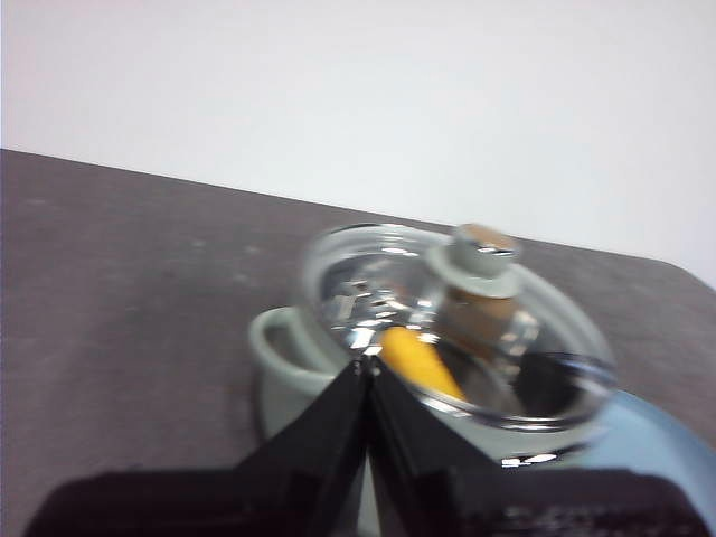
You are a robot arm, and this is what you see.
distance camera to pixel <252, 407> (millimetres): 412
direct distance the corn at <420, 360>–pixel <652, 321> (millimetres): 578
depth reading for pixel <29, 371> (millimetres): 378
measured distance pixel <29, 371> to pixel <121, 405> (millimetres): 73
